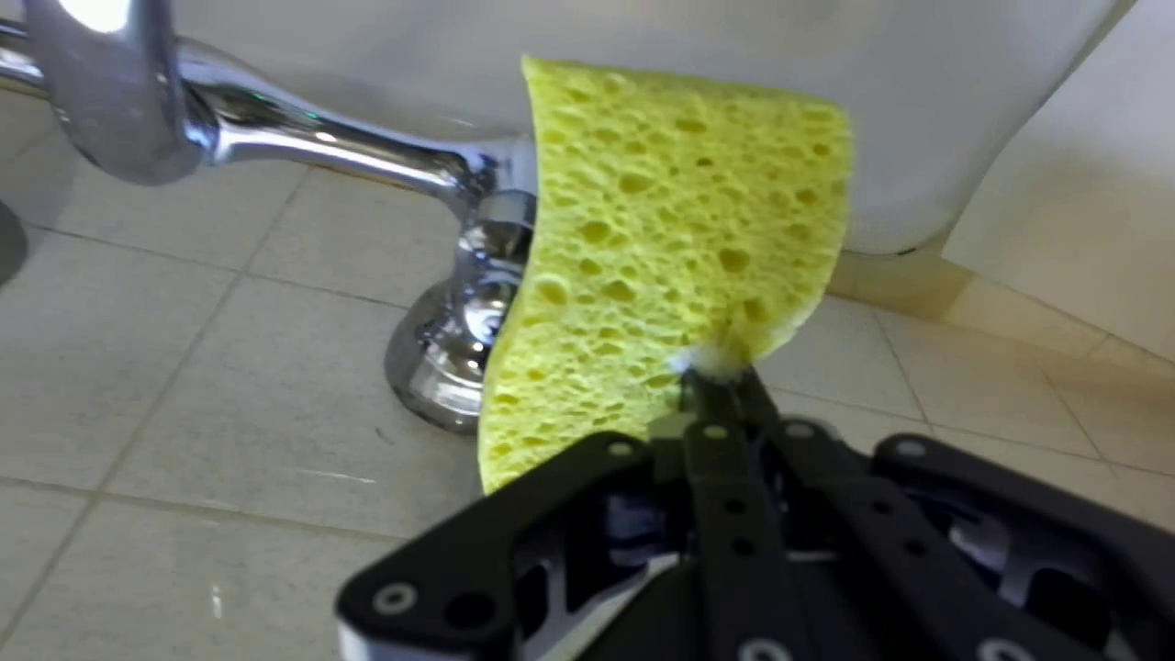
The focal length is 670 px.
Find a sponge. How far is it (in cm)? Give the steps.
Location: (661, 229)
Edges: (524, 276), (812, 311)
Size in pixels = √((812 - 524)² + (311 - 276)²) = 290 px
Actual size ≈ 6.2 cm
Depth = focal length × actual size / size in pixels = 670 × 6.2 / 290 = 14.3 cm
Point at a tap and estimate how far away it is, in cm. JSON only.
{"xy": [448, 354], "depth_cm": 25.2}
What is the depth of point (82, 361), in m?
0.23
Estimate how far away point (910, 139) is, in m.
0.37
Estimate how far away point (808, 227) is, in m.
0.14
